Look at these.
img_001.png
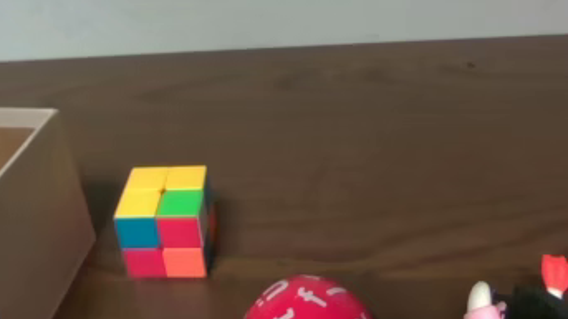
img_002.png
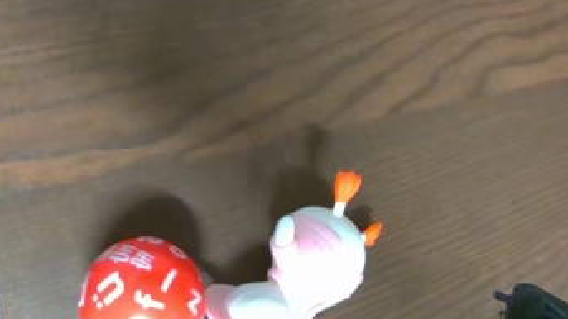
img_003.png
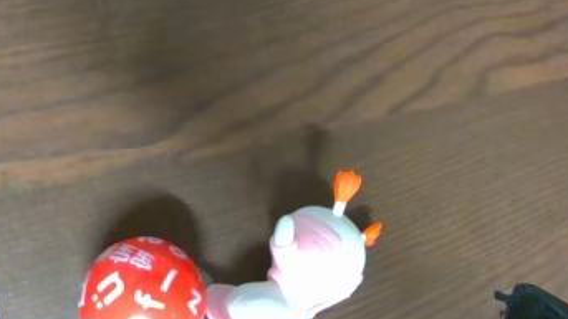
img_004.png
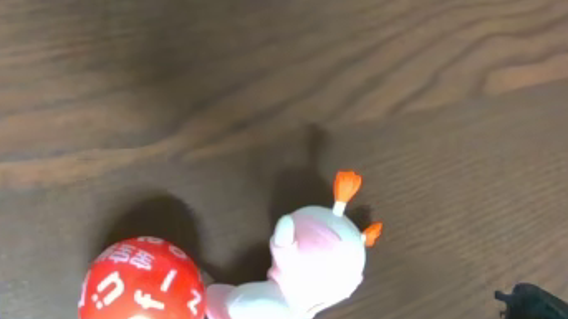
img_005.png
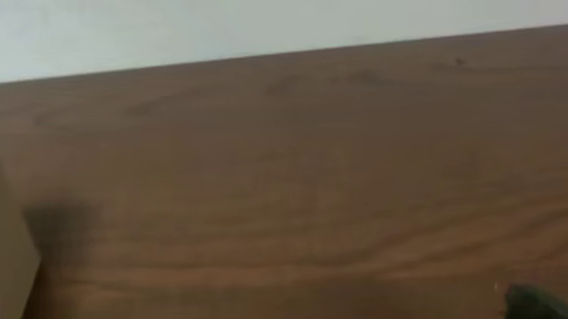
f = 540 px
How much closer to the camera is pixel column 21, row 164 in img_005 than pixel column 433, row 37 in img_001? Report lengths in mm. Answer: 145 mm
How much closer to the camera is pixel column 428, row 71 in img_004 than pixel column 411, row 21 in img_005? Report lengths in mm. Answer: 210 mm
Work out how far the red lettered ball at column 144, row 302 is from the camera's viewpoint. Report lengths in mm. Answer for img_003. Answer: about 247 mm
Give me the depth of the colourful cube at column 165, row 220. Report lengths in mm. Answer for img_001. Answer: about 304 mm
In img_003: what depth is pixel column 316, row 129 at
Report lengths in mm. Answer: about 356 mm
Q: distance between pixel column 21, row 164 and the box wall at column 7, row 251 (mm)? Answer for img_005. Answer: about 176 mm
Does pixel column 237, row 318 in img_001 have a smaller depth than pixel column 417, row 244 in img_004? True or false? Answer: true
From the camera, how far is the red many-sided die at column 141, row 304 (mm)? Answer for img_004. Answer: about 246 mm
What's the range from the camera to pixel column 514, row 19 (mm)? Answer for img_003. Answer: about 419 mm
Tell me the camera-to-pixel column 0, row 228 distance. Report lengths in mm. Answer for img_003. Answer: about 290 mm
